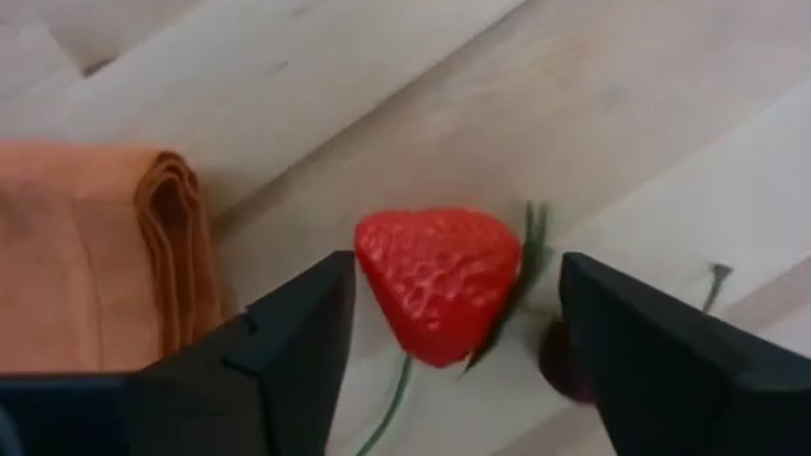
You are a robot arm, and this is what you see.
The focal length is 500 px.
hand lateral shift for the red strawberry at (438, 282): Left by 0.5 centimetres.
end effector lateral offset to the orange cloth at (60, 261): Left by 7.8 centimetres.
